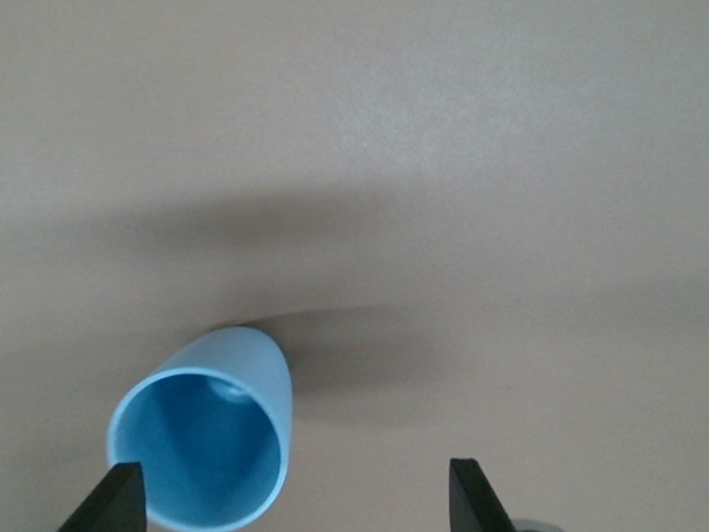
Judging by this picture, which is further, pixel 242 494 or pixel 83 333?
pixel 83 333

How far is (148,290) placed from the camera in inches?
12.76

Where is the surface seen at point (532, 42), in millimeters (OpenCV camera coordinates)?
(98, -124, 300)

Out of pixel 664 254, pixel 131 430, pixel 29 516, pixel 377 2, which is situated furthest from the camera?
pixel 29 516

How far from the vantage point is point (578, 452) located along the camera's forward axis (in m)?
0.347

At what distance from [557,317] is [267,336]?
178 millimetres

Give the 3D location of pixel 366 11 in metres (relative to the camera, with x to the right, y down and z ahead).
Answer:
(0.007, -0.140, 0.296)

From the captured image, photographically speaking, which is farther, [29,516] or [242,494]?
[29,516]

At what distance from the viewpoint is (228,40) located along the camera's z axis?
0.298m

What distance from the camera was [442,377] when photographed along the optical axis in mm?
336

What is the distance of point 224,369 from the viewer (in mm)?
240

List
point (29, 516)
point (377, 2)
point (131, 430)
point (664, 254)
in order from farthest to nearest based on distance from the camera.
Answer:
point (29, 516)
point (664, 254)
point (377, 2)
point (131, 430)

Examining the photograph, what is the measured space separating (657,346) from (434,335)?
137 millimetres

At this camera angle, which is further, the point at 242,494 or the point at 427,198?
the point at 427,198

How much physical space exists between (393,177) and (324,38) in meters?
0.086

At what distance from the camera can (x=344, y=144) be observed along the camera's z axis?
31.0cm

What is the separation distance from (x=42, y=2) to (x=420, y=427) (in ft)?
1.103

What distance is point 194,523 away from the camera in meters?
0.246

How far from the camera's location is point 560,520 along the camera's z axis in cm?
35.6

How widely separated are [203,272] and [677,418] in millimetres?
311

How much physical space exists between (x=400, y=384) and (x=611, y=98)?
20.7 centimetres

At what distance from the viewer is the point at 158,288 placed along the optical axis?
12.75 inches

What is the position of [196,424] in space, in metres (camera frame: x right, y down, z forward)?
(-0.093, 0.093, 0.308)
